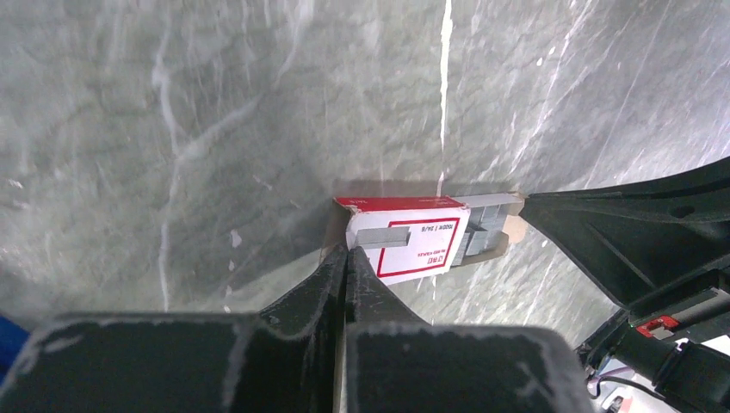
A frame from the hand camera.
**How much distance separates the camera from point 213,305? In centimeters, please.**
About 13.7 centimeters

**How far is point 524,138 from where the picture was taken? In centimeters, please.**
About 21.2 centimeters

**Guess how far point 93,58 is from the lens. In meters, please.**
About 0.090 meters

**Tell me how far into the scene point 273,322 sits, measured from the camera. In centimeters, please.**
About 7.4 centimeters

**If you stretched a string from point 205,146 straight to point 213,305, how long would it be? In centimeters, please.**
About 6.0 centimeters

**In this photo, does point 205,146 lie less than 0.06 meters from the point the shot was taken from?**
No

